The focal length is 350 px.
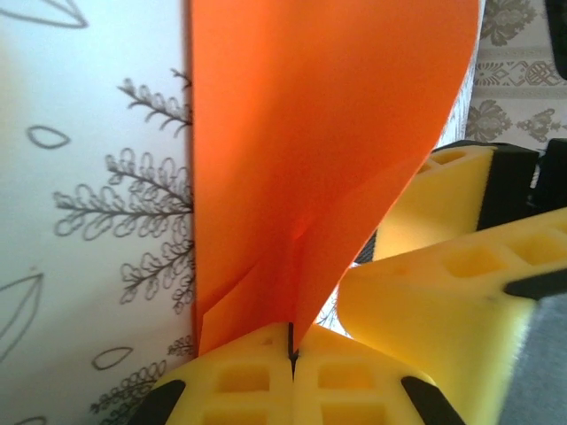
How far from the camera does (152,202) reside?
0.060 m

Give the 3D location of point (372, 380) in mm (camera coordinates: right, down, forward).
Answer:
(16, 32, 65)

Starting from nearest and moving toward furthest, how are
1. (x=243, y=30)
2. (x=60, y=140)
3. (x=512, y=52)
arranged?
(x=60, y=140) < (x=243, y=30) < (x=512, y=52)

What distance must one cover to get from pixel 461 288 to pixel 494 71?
53.5cm

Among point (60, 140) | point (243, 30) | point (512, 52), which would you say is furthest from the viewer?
point (512, 52)

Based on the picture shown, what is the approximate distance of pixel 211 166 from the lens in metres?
0.069

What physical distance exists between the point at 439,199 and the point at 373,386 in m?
0.076

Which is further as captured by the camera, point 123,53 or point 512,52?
point 512,52

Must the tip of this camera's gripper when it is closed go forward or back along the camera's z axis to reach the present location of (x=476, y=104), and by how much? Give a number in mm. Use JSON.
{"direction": "forward", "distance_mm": 413}

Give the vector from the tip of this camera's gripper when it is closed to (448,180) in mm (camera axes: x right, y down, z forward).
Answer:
(53, -46, 23)

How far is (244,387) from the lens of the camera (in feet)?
0.231

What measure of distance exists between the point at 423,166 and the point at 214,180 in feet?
0.285

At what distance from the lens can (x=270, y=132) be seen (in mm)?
77

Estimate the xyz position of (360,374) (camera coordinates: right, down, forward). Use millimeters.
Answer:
(15, 33, 70)

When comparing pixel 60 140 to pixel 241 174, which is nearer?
pixel 60 140

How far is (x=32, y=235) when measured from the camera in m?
0.044

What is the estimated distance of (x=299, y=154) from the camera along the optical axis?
84 mm

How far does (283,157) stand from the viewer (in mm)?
82

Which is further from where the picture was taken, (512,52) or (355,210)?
(512,52)

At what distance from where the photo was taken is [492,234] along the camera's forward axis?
0.076 meters

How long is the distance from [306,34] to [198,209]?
0.148 ft

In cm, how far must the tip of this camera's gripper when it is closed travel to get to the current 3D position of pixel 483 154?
8.8

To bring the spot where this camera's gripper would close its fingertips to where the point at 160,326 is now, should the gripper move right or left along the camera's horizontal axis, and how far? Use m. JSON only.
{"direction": "left", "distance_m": 0.026}

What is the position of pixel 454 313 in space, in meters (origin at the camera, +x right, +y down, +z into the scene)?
(0.031, 0.019, 0.063)

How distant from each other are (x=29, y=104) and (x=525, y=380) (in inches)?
3.46

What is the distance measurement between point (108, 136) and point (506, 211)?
0.419 ft

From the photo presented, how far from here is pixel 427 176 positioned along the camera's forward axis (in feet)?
0.382
